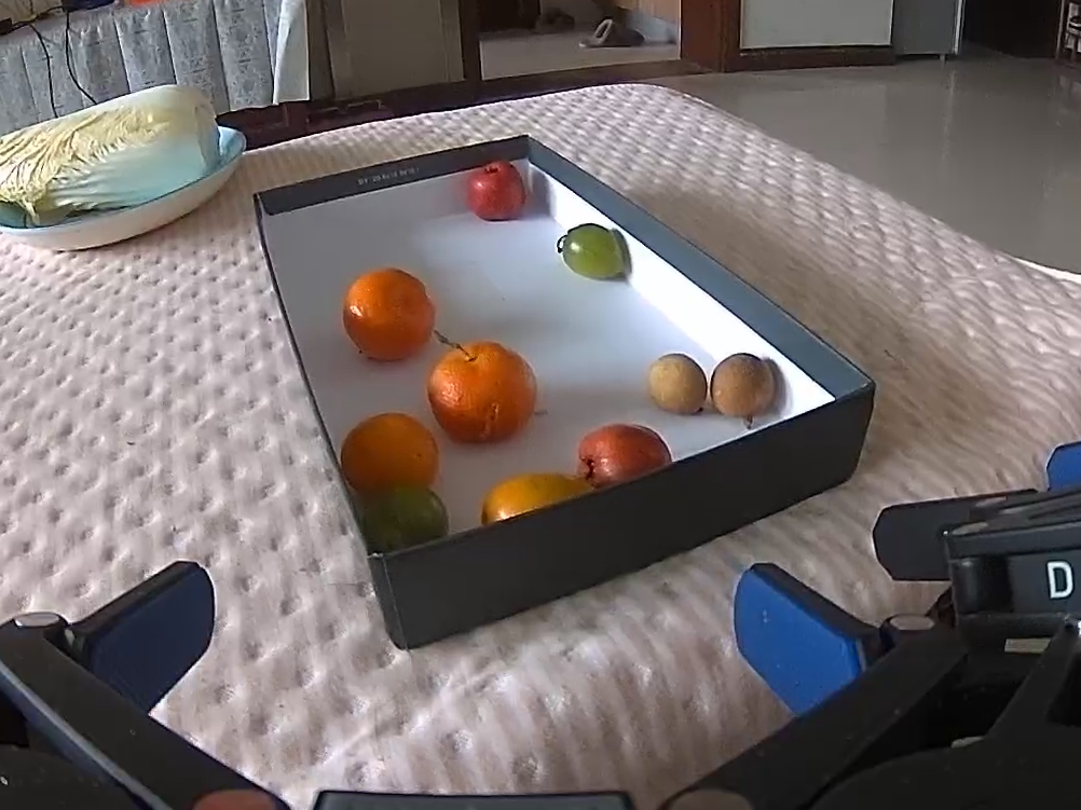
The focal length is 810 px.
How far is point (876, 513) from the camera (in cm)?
24.7
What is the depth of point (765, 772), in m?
0.062
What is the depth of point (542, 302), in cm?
38.8
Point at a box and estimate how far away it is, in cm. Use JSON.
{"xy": [617, 544], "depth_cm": 23.3}
